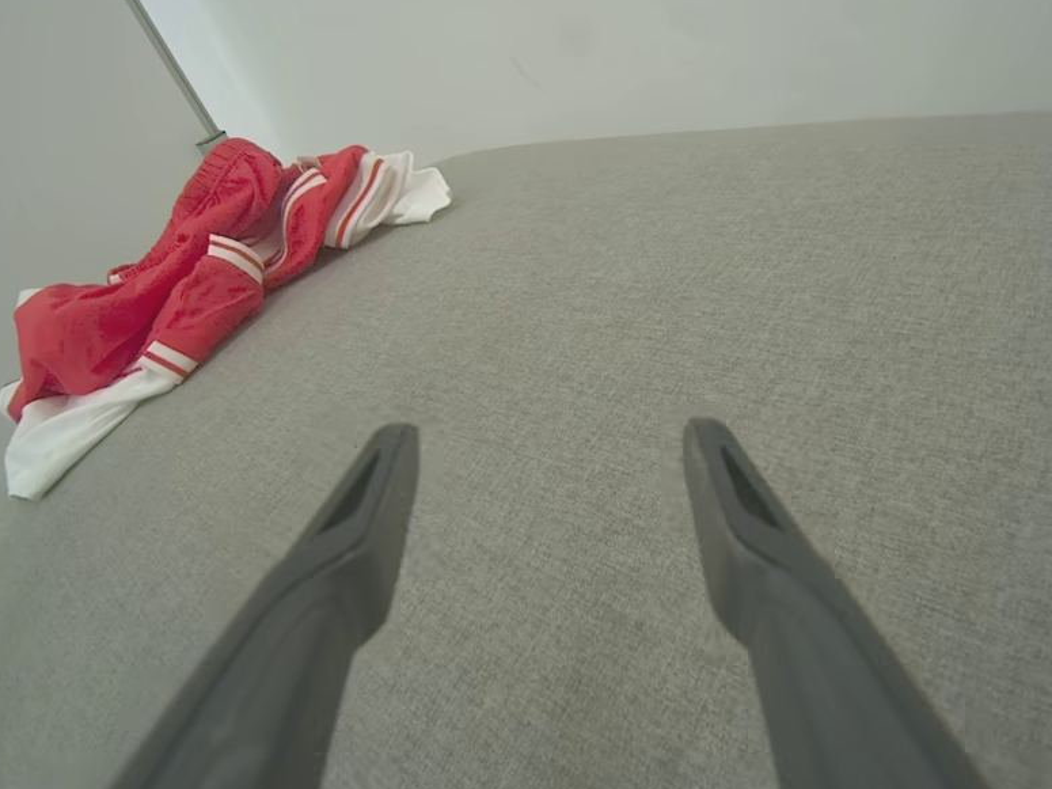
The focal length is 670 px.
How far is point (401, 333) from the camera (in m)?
0.313
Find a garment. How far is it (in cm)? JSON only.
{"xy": [118, 336], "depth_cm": 40.4}
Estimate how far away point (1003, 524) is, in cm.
14.6
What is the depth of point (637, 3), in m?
0.566
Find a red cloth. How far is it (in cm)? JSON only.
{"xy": [178, 299], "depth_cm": 38.3}
